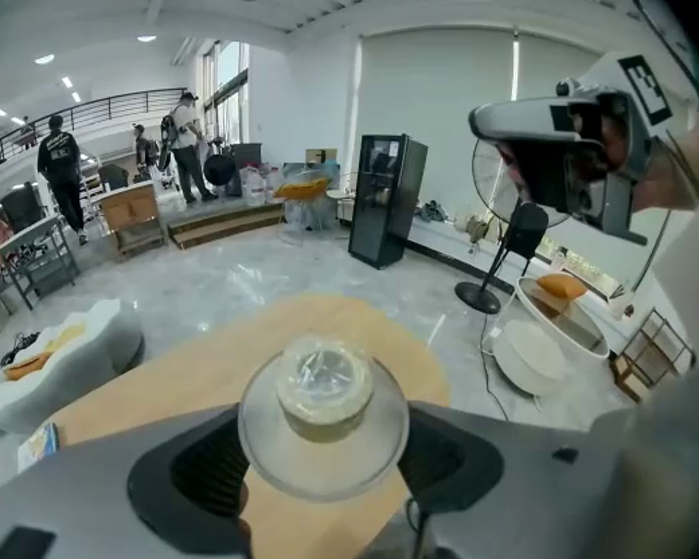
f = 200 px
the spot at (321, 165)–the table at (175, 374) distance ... 2.6 metres.
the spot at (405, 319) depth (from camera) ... 1.3 metres.
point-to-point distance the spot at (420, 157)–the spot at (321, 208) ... 1.4 metres.
